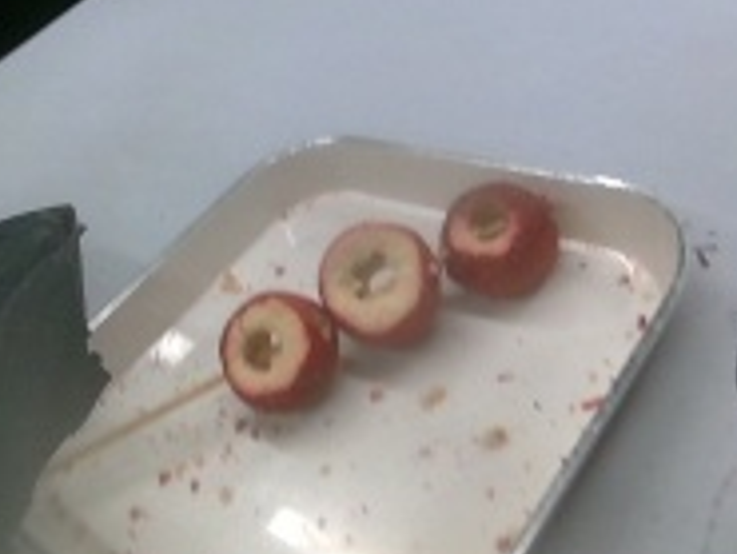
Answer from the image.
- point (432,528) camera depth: 18.7 cm.
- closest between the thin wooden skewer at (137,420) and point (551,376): Point (551,376).
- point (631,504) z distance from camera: 17.8 cm.
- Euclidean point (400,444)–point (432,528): 2.3 cm.
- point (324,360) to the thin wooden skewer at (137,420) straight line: 6.3 cm.
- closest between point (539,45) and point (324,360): Point (324,360).
